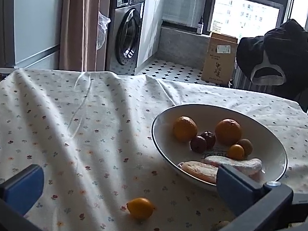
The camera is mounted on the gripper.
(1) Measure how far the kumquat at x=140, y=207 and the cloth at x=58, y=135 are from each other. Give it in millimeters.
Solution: Estimated: 169 millimeters.
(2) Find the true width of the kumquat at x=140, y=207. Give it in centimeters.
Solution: Just about 2.8 centimeters.
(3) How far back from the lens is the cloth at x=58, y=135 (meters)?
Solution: About 0.397 meters.
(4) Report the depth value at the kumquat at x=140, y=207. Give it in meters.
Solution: Depth: 0.294 meters.
